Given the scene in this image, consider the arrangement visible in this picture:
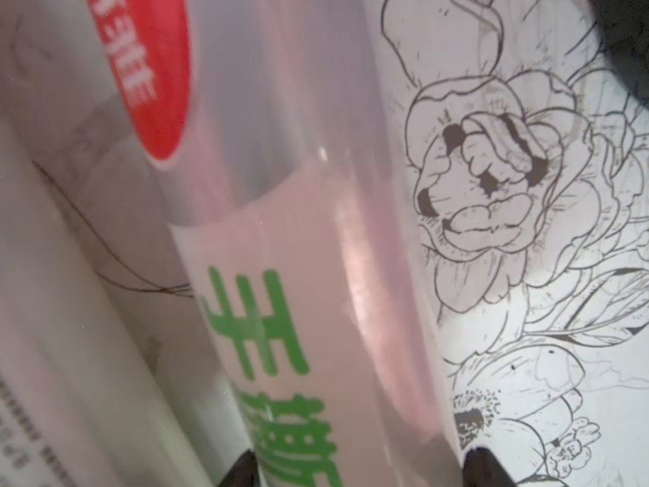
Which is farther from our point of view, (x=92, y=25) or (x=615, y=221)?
(x=615, y=221)

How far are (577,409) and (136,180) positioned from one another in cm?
15.9

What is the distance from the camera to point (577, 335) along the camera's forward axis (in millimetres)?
128

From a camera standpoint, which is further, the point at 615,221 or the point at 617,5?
the point at 615,221

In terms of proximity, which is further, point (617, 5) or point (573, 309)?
point (573, 309)

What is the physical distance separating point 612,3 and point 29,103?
14.7 centimetres

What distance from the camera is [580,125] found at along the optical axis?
11.1 centimetres

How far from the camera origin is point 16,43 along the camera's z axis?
96mm

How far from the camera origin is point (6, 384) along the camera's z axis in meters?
0.07

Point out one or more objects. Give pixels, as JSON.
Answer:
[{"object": "white roll", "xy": [297, 298]}]

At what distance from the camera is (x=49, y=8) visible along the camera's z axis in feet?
0.31

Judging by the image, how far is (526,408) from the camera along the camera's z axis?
0.13 meters

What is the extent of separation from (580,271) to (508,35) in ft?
0.24

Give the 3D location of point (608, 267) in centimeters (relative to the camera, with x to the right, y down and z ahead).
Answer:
(9.5, 0.7, 12.3)

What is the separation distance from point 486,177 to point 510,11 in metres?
0.04

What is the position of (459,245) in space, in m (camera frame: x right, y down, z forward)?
(0.041, 0.001, 0.116)

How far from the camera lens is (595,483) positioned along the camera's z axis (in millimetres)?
145

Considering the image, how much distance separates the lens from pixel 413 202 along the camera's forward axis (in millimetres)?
112
